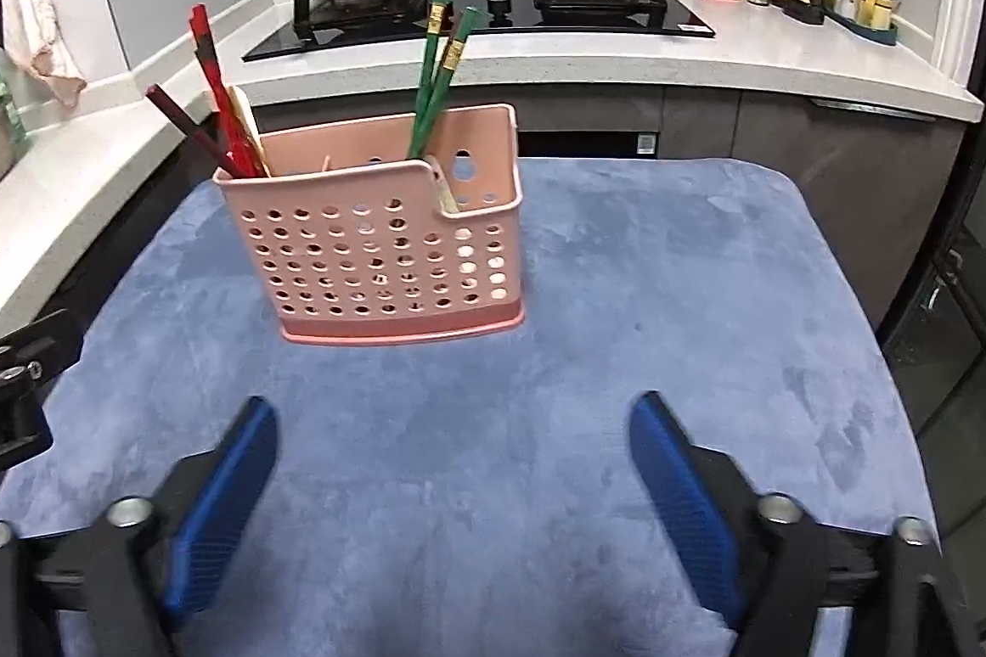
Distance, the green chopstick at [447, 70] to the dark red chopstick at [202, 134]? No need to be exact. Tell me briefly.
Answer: They're about 15 centimetres apart.
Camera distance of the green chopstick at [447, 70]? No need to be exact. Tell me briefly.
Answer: 29 centimetres from the camera.
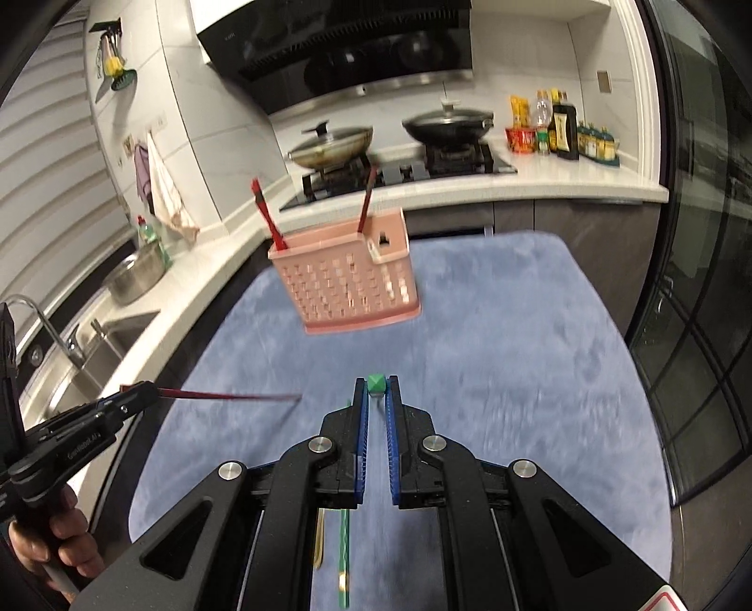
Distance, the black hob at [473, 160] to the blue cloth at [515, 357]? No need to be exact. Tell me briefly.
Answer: They're about 77 centimetres apart.
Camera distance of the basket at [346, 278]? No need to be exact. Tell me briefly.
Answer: 39 centimetres from the camera.
